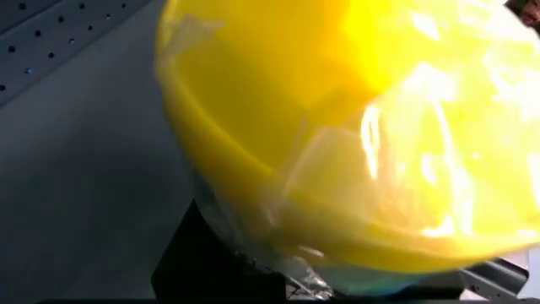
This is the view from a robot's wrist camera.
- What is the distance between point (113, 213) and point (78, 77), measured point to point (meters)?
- About 0.150m
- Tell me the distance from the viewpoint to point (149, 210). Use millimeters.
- About 225mm
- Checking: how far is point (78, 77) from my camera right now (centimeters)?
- About 27.2cm
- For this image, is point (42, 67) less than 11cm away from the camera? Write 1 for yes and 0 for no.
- 0
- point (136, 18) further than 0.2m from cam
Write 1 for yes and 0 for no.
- 1
